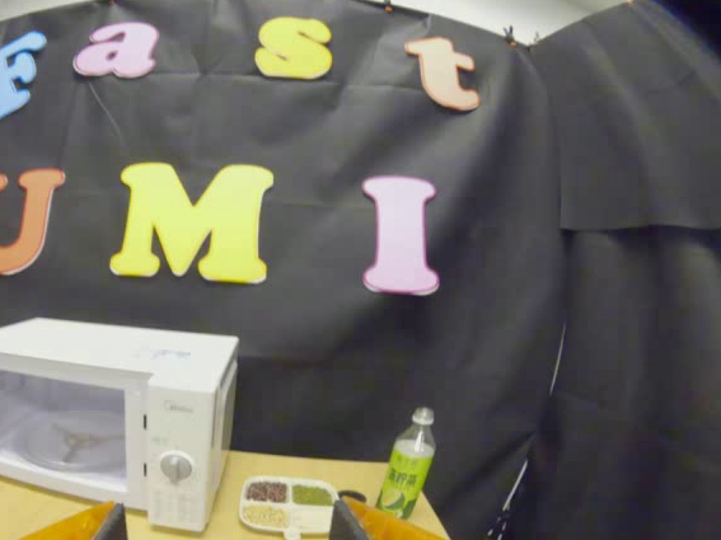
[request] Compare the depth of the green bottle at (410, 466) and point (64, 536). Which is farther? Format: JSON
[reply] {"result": "green bottle at (410, 466)"}
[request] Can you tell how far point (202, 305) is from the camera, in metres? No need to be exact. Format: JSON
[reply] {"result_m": 0.82}
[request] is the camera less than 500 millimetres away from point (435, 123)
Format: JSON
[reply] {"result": false}
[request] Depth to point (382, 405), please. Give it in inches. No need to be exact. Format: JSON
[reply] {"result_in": 34}
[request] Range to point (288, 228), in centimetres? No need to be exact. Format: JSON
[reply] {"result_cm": 87}
